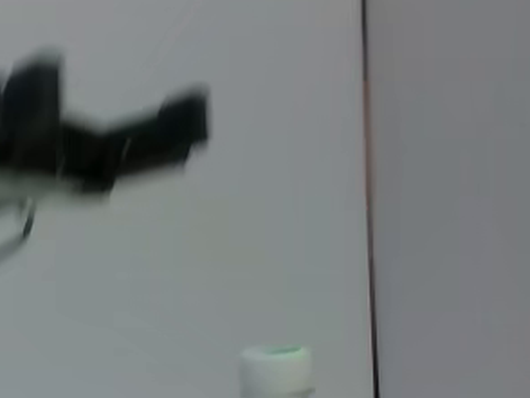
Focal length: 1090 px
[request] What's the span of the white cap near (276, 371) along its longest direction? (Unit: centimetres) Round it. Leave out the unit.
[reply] 3
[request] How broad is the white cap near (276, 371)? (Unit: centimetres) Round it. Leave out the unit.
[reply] 2
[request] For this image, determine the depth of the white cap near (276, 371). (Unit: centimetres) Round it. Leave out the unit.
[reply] 47
